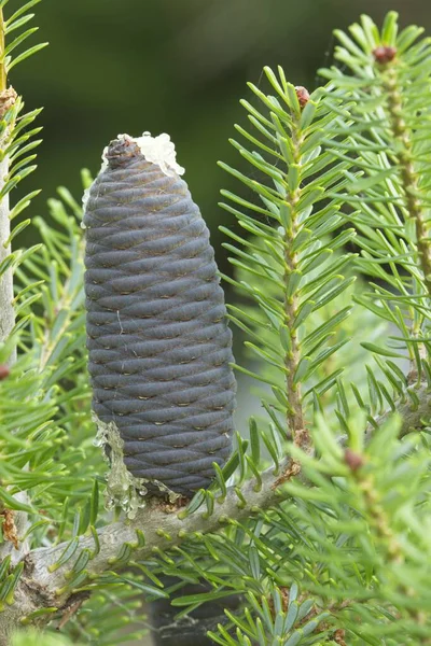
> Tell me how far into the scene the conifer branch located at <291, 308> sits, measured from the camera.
297 millimetres from the camera.
